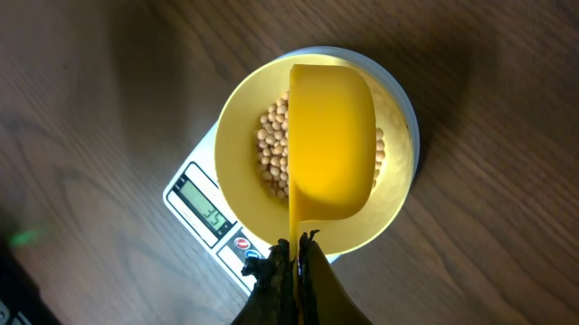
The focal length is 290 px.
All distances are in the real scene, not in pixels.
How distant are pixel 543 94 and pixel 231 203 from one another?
0.229m

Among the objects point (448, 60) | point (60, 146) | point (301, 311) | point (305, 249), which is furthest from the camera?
point (60, 146)

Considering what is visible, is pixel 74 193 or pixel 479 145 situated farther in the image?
pixel 74 193

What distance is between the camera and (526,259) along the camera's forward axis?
22.0cm

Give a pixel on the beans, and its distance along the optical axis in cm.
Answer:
(271,149), 21.4 cm

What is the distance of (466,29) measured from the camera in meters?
0.211

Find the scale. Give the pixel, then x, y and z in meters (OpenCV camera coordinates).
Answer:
(193,191), at (-0.086, 0.028, 0.270)

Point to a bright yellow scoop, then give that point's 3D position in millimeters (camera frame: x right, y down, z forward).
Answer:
(330, 144), at (15, -5, 98)

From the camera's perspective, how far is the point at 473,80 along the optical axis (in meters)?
0.214

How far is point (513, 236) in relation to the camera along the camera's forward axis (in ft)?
0.724

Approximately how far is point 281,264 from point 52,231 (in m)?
0.395

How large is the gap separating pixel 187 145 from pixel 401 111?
206 millimetres

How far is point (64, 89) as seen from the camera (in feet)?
1.043

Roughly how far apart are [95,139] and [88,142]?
0.011 m

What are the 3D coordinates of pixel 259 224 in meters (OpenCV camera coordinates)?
(-0.018, 0.041, 0.192)

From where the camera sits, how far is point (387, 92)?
0.153 m

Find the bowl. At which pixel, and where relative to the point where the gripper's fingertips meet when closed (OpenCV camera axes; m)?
(240, 117), offset (-0.030, -0.063, 0.099)

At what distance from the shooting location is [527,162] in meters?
0.212

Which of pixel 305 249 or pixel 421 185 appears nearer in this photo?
pixel 305 249

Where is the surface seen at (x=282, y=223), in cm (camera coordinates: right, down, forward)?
(-0.3, 4.3, 20.0)

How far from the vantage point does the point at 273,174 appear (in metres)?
0.213
